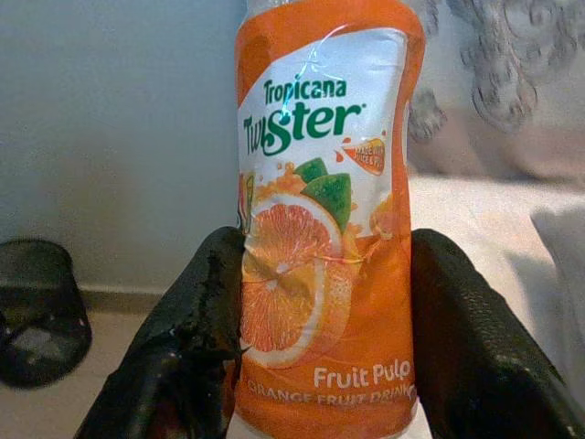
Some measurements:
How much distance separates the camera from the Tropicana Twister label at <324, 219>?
7.8 cm
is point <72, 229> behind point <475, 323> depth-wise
yes
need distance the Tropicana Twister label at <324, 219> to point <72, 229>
90.6 cm
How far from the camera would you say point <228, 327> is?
7.1 cm
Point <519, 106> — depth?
47.8 cm
